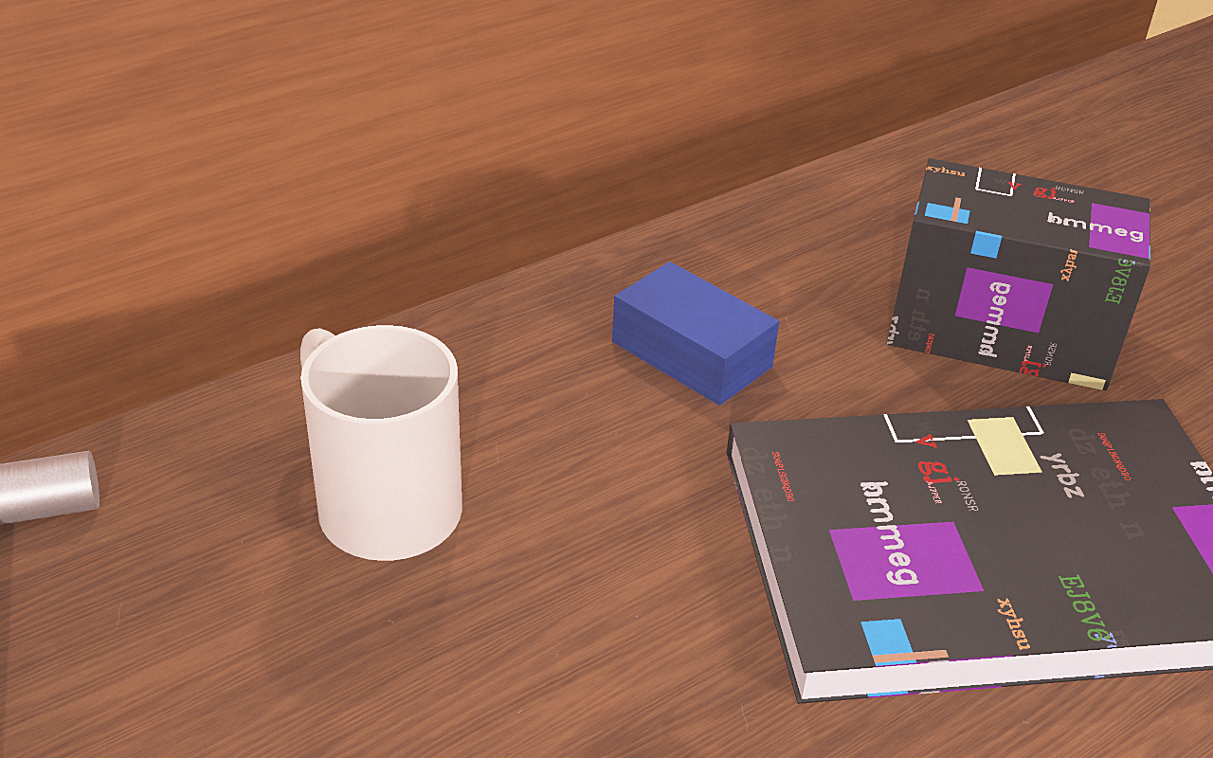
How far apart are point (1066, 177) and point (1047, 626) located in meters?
0.412

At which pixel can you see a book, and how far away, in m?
(980,546), 0.619 m

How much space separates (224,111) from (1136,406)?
0.595m

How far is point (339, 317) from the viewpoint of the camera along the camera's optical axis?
108.3cm

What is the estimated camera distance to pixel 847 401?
2.376ft

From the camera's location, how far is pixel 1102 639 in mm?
581

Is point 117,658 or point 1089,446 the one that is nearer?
point 117,658

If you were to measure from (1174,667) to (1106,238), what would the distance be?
222mm

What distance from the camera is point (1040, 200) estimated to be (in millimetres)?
729

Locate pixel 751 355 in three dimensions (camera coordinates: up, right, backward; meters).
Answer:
(0.012, 0.074, -0.718)

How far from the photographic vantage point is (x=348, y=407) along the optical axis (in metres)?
0.642

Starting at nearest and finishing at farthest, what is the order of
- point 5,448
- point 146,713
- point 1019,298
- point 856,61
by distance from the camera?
point 146,713 < point 1019,298 < point 5,448 < point 856,61

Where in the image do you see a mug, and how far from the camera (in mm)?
[387,461], 588 mm

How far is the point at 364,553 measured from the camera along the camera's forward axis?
0.625 metres

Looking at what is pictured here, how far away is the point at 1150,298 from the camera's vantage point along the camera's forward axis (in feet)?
2.642

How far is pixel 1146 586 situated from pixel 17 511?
0.495 meters

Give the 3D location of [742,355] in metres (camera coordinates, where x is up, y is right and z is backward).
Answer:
(0.012, 0.069, -0.710)

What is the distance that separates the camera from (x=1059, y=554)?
61.7 centimetres

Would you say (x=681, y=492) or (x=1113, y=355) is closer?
(x=681, y=492)
